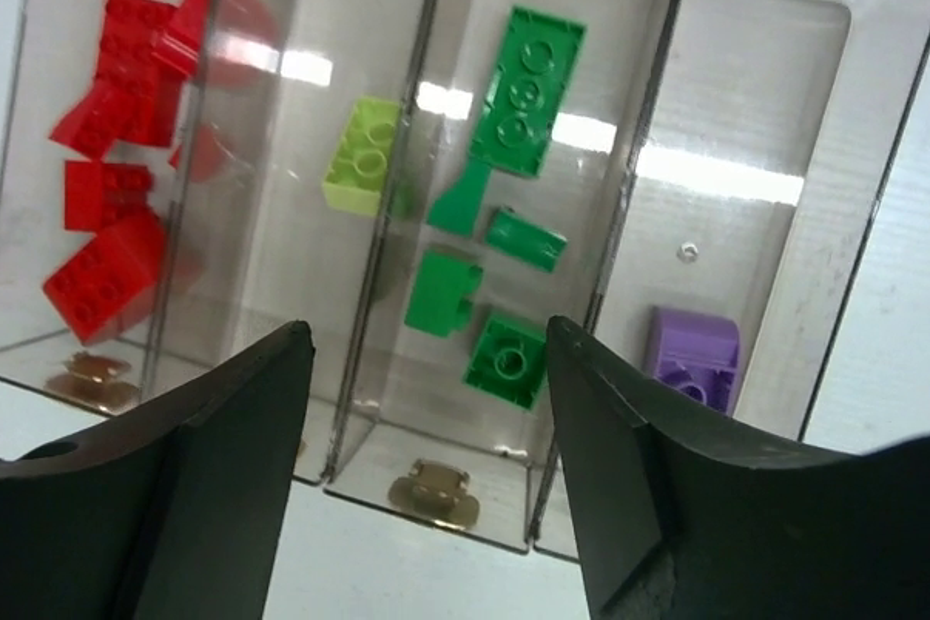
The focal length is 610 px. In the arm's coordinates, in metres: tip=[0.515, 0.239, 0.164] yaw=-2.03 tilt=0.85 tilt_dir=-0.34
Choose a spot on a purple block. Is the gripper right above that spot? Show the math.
Purple block: at (691, 350)
Where the gripper would land: (474, 294)
Error right in the picture ≈ 0.085 m
Error up in the picture ≈ -0.024 m
Picture right, in the arm's axes = (cos(yaw), sin(yaw)) = (cos(-2.03), sin(-2.03)) = (-0.443, -0.896)
Picture up, in the arm's axes = (-sin(yaw), cos(yaw)) = (0.896, -0.443)
Move = error right · picture right + error up · picture up = 0.085 · (-0.443, -0.896) + (-0.024) · (0.896, -0.443) = (-0.059, -0.066) m
New position = tip + move = (0.515, 0.239) + (-0.059, -0.066) = (0.456, 0.173) m
Distance to move = √((-0.059)² + (-0.066)²) = 0.089 m
Lined up (within 0.02 m)? 0.089 ≥ 0.02, so no
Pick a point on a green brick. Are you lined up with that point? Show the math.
Green brick: at (542, 45)
Where the gripper would land: (474, 294)
Error right in the picture ≈ 0.028 m
Error up in the picture ≈ 0.101 m
Picture right, in the arm's axes = (cos(yaw), sin(yaw)) = (cos(-2.03), sin(-2.03)) = (-0.443, -0.896)
Picture up, in the arm's axes = (-sin(yaw), cos(yaw)) = (0.896, -0.443)
Move = error right · picture right + error up · picture up = 0.028 · (-0.443, -0.896) + 0.101 · (0.896, -0.443) = (0.078, -0.070) m
New position = tip + move = (0.515, 0.239) + (0.078, -0.070) = (0.593, 0.169) m
Distance to move = √(0.078² + (-0.070)²) = 0.105 m
Lined up (within 0.02 m)? 0.105 ≥ 0.02, so no
